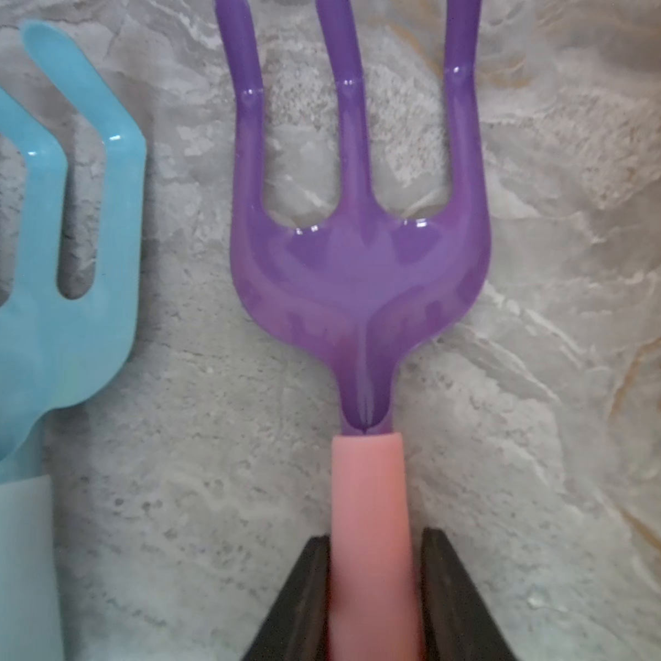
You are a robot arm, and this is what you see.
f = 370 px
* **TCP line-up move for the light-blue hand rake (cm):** left 9.7 and up 3.7
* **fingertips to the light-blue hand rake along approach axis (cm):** 2.6
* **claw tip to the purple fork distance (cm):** 6.3
